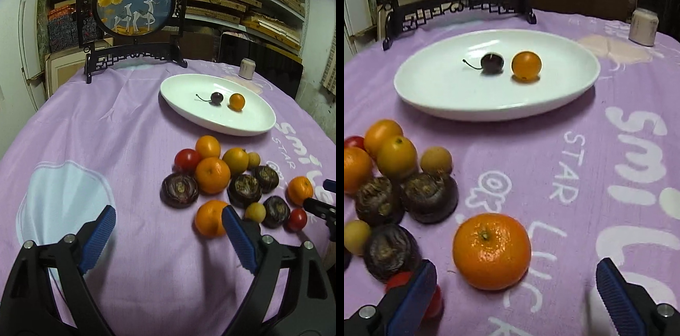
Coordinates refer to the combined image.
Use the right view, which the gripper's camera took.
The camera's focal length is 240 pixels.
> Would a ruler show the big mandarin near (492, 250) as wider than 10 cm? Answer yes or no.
no
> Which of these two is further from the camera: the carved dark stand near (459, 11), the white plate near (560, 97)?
That would be the carved dark stand.
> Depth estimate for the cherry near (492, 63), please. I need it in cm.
Around 26.6 cm.
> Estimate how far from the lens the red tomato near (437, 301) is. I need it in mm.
About 118 mm.
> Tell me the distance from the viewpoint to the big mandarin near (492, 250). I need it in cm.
About 12.2 cm from the camera.
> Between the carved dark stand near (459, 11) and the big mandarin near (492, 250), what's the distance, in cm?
Best guess: 64.5 cm.
